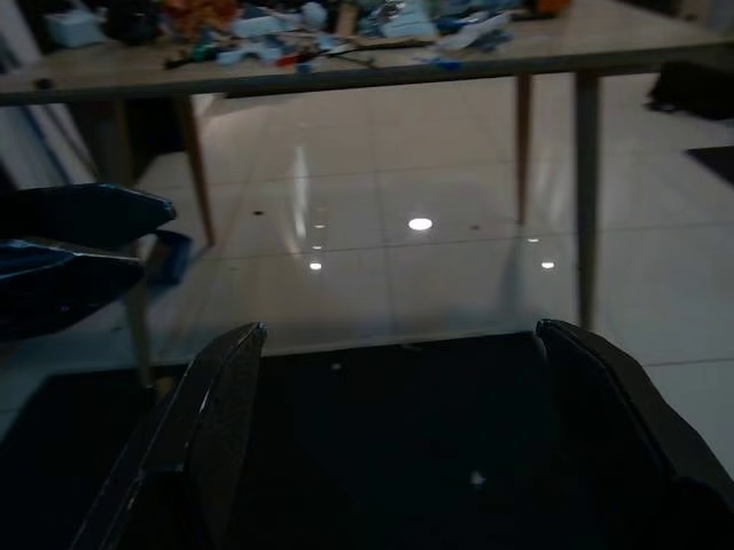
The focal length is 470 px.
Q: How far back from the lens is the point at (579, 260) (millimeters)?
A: Approximately 918 millimeters.
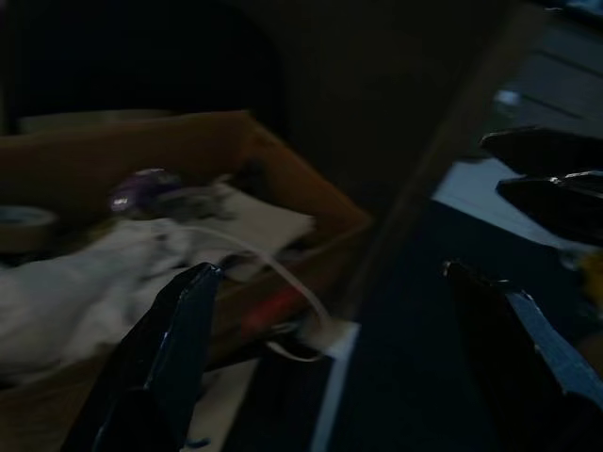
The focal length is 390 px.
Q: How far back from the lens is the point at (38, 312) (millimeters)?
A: Approximately 300 millimeters.
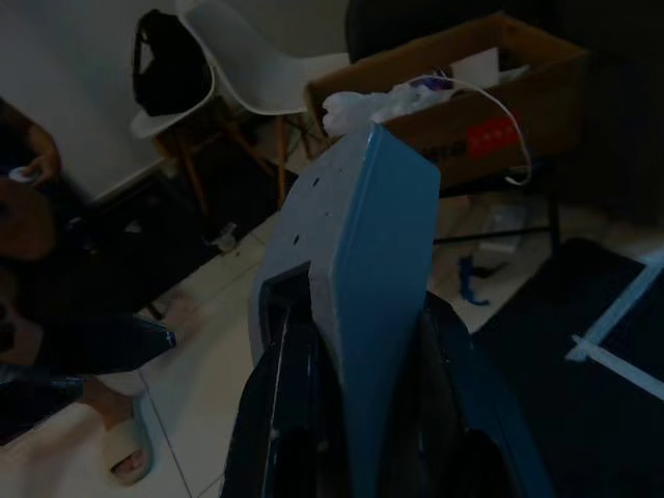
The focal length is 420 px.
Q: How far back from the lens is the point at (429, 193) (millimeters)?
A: Approximately 100 millimeters.
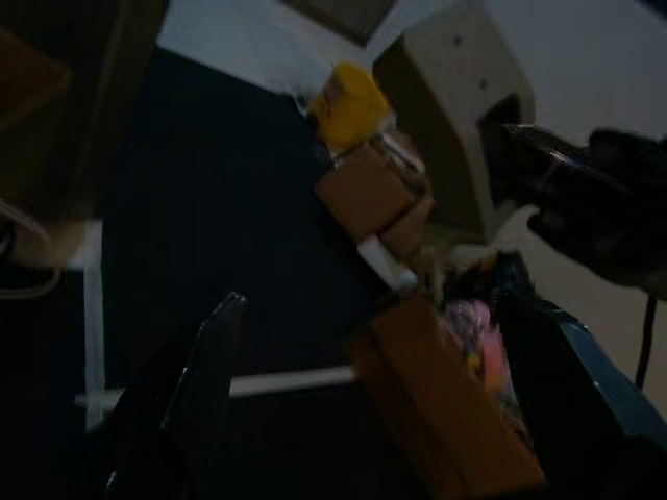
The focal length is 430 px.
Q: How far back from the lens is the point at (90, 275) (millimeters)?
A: Approximately 848 millimeters.
